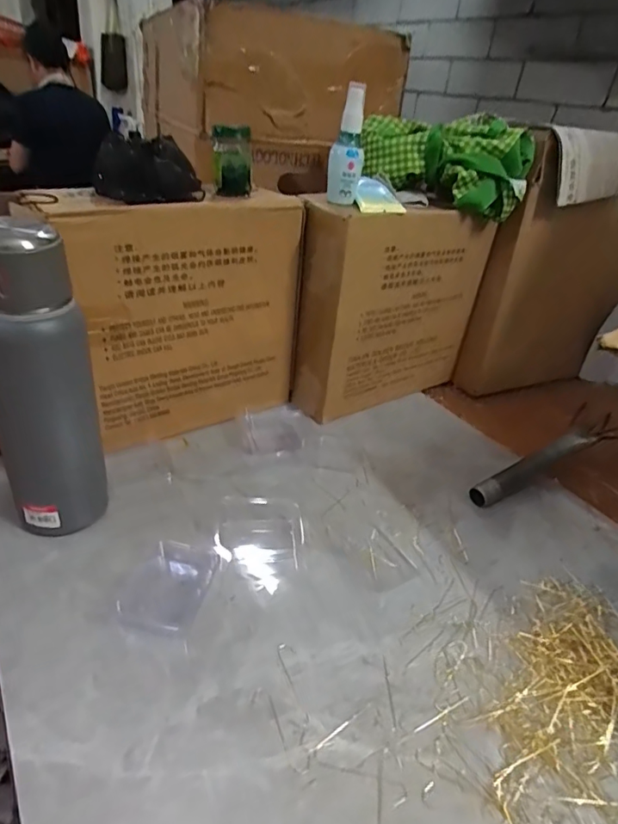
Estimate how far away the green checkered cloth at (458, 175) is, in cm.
64.8
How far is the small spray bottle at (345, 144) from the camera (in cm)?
56.3
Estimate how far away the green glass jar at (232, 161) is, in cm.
54.5
